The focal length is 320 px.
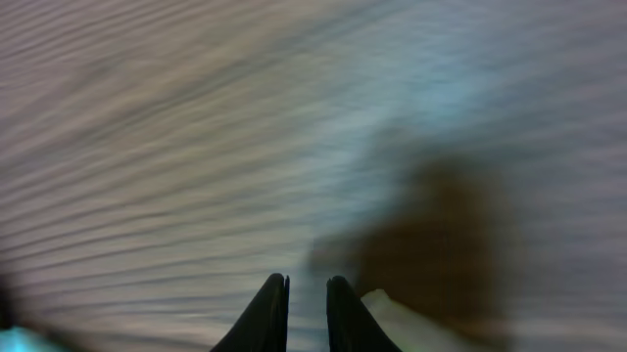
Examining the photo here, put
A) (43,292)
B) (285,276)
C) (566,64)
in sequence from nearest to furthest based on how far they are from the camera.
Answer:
(566,64), (285,276), (43,292)

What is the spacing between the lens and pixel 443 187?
0.342 feet

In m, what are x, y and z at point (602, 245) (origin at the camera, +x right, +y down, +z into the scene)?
(0.085, 0.021, 0.092)

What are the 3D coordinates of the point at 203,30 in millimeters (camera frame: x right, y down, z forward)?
(-44, -59, 130)

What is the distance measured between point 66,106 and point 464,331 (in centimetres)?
19.8

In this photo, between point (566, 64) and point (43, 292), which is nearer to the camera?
point (566, 64)

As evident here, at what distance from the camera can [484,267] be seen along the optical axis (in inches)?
3.99

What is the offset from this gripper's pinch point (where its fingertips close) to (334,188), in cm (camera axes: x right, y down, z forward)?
(0.9, -3.0, 2.1)

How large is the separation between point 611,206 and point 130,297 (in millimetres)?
185

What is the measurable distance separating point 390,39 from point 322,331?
4.25 inches

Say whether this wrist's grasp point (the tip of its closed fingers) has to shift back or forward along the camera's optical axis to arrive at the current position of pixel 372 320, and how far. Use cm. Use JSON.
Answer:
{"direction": "back", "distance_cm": 2.9}

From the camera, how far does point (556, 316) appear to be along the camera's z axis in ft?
0.31

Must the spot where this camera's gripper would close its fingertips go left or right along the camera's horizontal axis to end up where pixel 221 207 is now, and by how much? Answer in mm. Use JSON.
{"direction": "left", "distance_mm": 36}

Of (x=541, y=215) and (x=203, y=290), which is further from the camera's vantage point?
(x=203, y=290)

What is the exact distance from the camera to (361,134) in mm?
112

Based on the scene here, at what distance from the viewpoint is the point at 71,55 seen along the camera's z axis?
153 mm

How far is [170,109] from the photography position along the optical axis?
0.447ft

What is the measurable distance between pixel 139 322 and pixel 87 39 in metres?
0.14

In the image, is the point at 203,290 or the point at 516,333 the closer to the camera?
the point at 516,333

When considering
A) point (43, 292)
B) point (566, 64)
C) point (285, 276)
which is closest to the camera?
point (566, 64)

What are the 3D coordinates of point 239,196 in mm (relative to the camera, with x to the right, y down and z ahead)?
(-28, 9, 127)

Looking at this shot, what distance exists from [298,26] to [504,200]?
9.3 centimetres

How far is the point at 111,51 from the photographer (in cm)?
14.5

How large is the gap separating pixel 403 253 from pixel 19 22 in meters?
0.22

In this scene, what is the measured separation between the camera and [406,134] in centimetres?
10.7

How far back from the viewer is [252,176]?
12.5 centimetres

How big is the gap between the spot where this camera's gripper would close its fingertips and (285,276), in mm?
30
